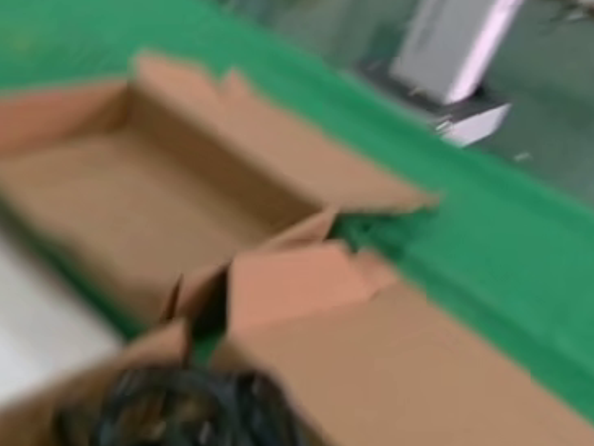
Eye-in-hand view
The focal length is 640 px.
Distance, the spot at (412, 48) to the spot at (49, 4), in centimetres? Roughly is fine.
About 197 cm
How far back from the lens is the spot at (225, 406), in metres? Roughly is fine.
About 0.31 m
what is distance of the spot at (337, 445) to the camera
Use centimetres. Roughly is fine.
About 34 cm
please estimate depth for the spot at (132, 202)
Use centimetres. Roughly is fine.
About 52 cm
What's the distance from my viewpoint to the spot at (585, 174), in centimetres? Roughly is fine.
About 323 cm
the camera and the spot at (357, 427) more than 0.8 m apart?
Nope
